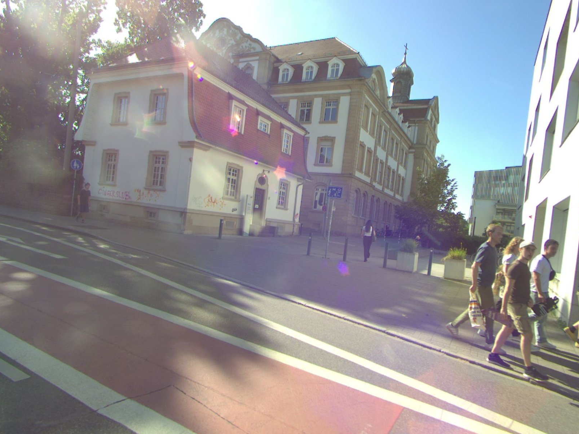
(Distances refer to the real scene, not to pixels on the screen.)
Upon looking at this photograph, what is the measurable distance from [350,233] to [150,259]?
92.5 ft

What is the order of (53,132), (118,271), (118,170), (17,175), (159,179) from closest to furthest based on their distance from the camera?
(118,271) → (159,179) → (118,170) → (17,175) → (53,132)

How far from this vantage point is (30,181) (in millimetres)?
22381

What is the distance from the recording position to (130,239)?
14.1 m

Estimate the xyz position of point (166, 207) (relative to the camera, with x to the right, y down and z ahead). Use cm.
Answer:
(-609, -43, 1777)

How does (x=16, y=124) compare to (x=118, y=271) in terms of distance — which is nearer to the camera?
(x=118, y=271)

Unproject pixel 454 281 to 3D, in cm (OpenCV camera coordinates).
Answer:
(530, 201, 1130)

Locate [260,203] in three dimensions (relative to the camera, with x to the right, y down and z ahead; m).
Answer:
(-1.82, -0.85, 22.75)

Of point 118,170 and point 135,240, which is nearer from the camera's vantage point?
point 135,240

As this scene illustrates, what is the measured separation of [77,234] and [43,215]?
8844 mm

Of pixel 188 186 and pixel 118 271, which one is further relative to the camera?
pixel 188 186

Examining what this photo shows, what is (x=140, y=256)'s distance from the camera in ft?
35.5

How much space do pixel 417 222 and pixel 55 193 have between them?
2407 centimetres

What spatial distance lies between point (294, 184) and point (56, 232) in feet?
49.7

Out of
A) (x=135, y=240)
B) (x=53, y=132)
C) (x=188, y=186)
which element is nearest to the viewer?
(x=135, y=240)

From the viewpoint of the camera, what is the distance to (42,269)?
7113 millimetres

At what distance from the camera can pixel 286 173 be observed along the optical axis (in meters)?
23.9

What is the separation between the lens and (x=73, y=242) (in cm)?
1209

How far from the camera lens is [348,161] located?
118 ft

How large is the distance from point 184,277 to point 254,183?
1358cm

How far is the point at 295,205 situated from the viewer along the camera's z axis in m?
26.1

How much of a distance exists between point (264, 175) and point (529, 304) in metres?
18.5

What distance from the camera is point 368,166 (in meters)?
40.7
